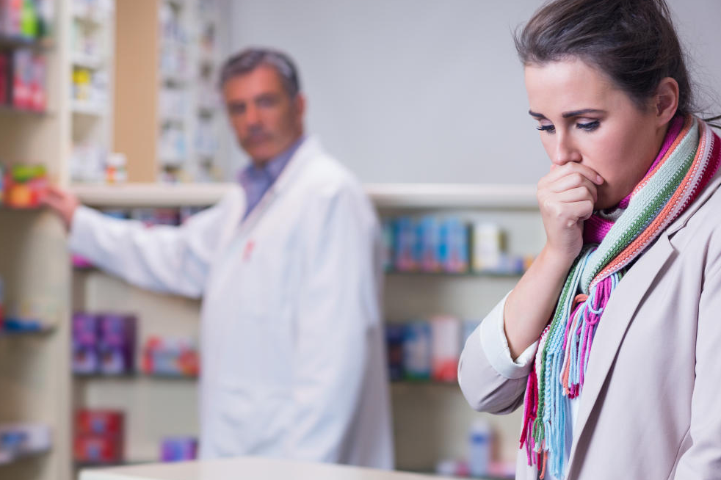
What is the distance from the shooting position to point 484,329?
4.74 ft

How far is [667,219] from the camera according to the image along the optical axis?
127 centimetres

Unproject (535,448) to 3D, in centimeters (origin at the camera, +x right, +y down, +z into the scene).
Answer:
(23, 28, 138)

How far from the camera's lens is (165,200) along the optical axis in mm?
3988

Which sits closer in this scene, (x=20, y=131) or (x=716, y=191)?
(x=716, y=191)

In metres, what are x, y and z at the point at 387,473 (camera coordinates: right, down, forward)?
(0.05, 0.47, 2.09)

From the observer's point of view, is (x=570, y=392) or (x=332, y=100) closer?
(x=570, y=392)

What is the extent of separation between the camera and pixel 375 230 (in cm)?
338

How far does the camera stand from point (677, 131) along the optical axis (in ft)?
4.37

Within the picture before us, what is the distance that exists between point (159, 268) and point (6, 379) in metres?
0.81

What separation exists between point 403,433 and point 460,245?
2.42 feet

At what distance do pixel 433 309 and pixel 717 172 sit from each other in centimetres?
258

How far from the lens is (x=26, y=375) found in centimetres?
404

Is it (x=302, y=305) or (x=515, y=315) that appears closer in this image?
(x=515, y=315)

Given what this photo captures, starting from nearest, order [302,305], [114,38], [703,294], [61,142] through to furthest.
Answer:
1. [703,294]
2. [302,305]
3. [61,142]
4. [114,38]

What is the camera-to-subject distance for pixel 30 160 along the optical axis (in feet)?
13.0

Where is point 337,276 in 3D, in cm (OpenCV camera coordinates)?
(-7, 11, 323)

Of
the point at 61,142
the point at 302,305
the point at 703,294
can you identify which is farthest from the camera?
the point at 61,142

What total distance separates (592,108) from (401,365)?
2.61 meters

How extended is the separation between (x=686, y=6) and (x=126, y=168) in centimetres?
346

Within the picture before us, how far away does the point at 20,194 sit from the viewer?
3.83 metres

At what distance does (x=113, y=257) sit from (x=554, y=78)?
2.77 metres

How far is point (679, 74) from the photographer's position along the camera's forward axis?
1.36 metres
